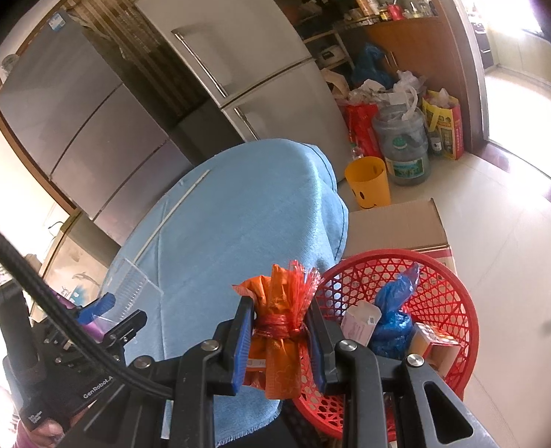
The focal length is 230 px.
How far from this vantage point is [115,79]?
60.3cm

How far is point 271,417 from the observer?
189mm

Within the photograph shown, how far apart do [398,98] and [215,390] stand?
4.289 feet

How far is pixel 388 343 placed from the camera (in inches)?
9.15

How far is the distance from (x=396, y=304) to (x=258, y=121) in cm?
93.7

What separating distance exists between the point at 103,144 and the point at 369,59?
1.530 meters

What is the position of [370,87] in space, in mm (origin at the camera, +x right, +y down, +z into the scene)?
(519, -768, 1009)

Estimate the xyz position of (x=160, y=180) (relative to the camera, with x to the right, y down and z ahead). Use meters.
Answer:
(-0.514, -0.205, 0.910)

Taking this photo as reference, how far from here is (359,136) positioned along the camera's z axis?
3.592 feet

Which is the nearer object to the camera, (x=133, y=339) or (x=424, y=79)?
(x=133, y=339)

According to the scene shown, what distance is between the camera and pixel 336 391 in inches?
2.27

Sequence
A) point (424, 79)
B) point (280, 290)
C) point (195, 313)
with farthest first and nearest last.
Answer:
point (424, 79) → point (195, 313) → point (280, 290)

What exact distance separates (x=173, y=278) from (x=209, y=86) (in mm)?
806

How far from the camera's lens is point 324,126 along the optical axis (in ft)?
3.493

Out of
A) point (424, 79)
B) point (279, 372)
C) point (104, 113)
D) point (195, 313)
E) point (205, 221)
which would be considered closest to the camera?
point (279, 372)

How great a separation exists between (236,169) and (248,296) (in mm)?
532

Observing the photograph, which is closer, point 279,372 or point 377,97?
point 279,372

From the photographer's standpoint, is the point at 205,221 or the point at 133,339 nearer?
the point at 133,339

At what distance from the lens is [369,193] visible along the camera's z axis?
2.996ft

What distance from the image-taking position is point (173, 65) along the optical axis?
1.186 metres

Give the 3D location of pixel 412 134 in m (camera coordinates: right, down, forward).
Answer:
(0.611, -0.413, 0.823)

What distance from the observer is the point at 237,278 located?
1.036 feet

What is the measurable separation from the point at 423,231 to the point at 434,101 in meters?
0.968
